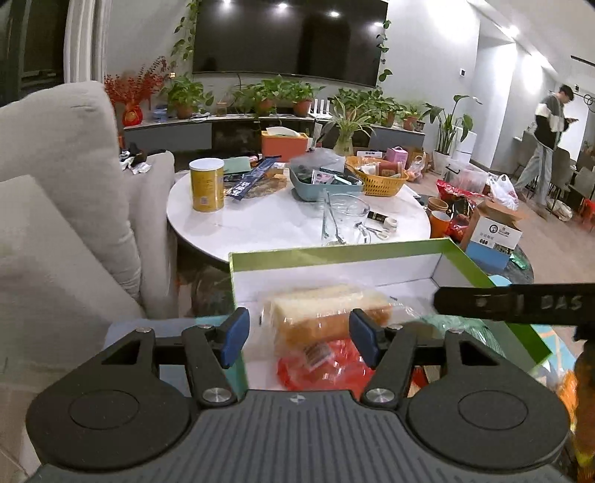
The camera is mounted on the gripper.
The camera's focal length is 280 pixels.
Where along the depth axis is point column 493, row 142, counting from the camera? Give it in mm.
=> 3121 mm.
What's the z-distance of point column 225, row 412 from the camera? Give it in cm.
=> About 5.3 cm from the camera.
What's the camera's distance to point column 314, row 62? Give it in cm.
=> Maybe 192.9 cm.
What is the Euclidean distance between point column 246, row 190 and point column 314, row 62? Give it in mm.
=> 1868 mm or so.
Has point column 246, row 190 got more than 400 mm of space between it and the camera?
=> yes
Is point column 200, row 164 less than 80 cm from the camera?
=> yes
